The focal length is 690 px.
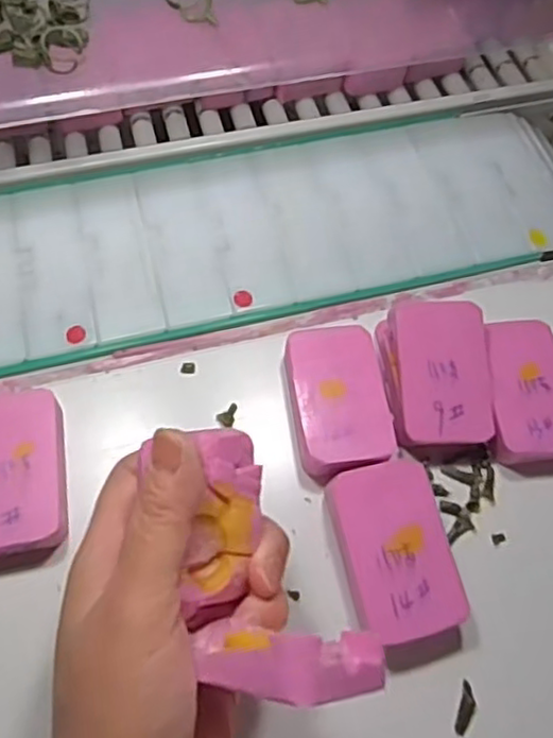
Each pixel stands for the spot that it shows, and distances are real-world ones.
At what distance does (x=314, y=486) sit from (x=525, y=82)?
344mm

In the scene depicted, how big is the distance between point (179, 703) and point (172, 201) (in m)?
0.27

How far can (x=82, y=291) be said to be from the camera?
1.264ft

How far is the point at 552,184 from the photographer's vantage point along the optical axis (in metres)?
0.45

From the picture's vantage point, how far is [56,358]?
0.37m

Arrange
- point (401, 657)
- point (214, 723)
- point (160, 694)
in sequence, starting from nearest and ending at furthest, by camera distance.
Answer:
point (160, 694)
point (214, 723)
point (401, 657)

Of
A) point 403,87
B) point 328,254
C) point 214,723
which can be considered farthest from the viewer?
point 403,87

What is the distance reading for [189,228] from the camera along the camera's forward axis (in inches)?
16.00

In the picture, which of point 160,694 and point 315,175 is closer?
point 160,694

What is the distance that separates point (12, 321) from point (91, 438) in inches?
3.10

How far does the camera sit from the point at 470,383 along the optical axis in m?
0.36

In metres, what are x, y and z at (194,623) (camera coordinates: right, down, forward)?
(-0.031, 0.090, 0.278)

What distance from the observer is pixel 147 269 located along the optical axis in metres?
0.39

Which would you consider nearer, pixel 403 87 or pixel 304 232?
pixel 304 232

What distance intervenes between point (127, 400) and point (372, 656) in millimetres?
188

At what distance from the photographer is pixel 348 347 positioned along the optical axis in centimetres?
37.3

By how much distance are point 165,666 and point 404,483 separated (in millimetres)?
149

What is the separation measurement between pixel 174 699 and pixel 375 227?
0.909 feet

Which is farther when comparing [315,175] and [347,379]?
[315,175]

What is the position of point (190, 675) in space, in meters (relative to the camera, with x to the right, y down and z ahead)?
(-0.028, 0.093, 0.242)

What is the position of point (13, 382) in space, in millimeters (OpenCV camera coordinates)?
(-142, 5, 372)

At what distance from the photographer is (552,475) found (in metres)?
0.38

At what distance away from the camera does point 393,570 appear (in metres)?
0.33
